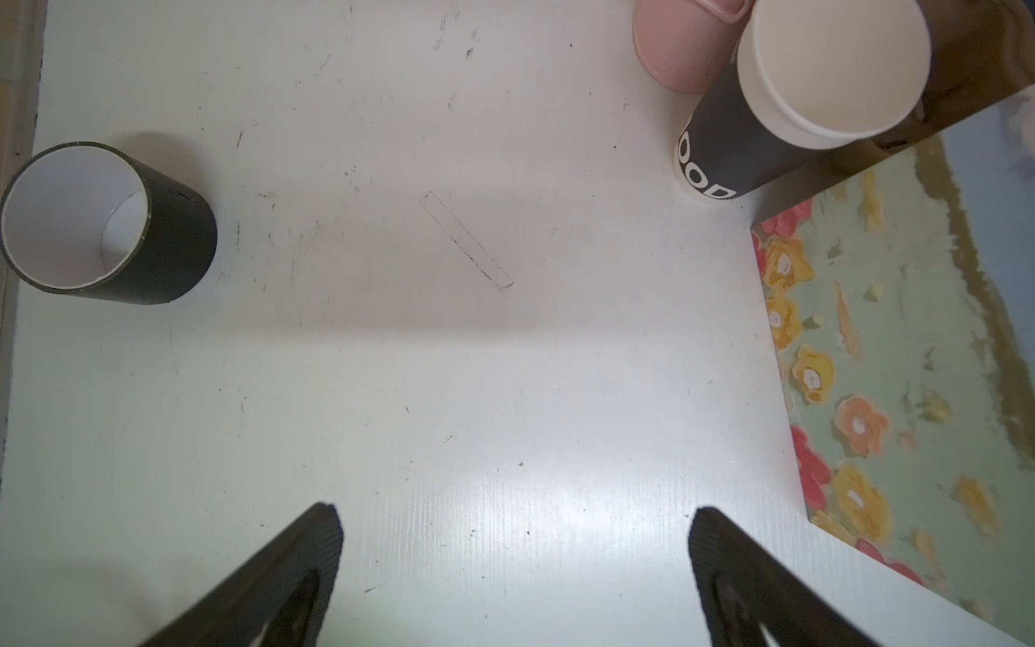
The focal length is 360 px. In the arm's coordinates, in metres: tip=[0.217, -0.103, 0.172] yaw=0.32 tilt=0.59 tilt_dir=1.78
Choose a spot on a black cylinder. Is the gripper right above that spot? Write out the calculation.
Black cylinder: pixel (106, 225)
Going straight down, the gripper lands at: (496, 428)
Gap right in the image ≈ -0.278 m
Gap up in the image ≈ 0.137 m
Image right, in the arm's axes = (cos(yaw), sin(yaw)) = (cos(0.32), sin(0.32)) = (0.949, 0.315)
Image up, in the arm's axes = (-sin(yaw), cos(yaw)) = (-0.315, 0.949)
Move = gap right · image right + gap up · image up = -0.278 · (0.949, 0.315) + 0.137 · (-0.315, 0.949) = (-0.307, 0.042) m
Goal = tip + move = (0.217, -0.103) + (-0.307, 0.042) = (-0.090, -0.061) m
Length of the move = √((-0.307)² + 0.042²) = 0.310 m
Lined up (within 0.02 m)? 0.310 ≥ 0.02, so no
